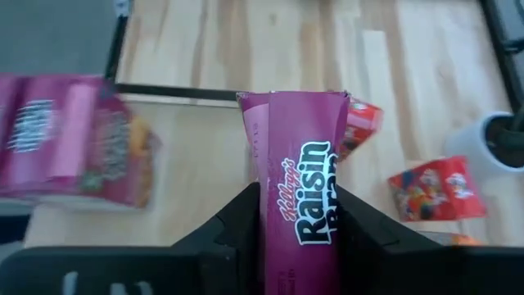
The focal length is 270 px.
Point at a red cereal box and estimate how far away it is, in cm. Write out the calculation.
Pixel: (434, 189)
Endpoints: (426, 163), (445, 219)
Size in the image = sqrt((445 - 426)^2 + (219 - 163)^2) = 59 px
Real size: about 7.3 cm
Depth = focal length * real size / size in the image = 270 * 7.3 / 59 = 33.4 cm
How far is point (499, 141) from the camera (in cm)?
39.0
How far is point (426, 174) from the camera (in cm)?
34.5
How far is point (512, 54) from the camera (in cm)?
51.3
